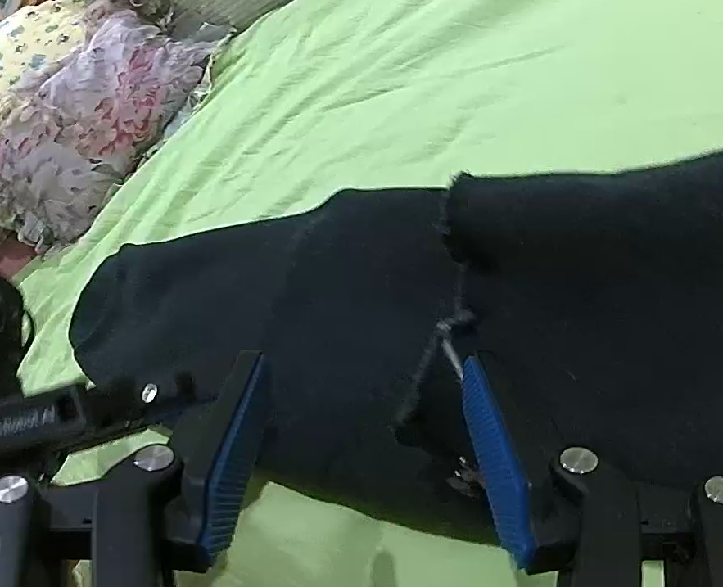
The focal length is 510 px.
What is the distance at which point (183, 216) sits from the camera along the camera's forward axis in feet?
1.463

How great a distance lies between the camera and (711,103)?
17.6 cm

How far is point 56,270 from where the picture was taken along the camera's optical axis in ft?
1.947

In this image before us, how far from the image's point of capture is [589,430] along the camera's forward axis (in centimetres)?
13.5

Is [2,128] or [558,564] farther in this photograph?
[2,128]

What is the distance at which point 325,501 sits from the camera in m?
0.195

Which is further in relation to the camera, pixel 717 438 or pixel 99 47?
pixel 99 47

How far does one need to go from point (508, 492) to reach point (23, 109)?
806 mm

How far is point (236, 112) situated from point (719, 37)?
474mm

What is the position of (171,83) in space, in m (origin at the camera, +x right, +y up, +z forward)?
(-0.275, 0.296, 0.641)

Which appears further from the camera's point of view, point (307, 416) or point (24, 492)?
point (307, 416)

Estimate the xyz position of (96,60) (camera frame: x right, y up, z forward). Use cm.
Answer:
(-40.6, 34.2, 62.7)

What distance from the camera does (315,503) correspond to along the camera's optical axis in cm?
19.7

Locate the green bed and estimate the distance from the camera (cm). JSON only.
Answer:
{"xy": [615, 20], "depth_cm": 24.3}

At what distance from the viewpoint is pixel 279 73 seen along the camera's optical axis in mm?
497

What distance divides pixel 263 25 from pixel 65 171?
0.352 meters

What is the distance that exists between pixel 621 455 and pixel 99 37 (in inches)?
32.83

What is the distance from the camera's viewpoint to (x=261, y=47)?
0.563 metres
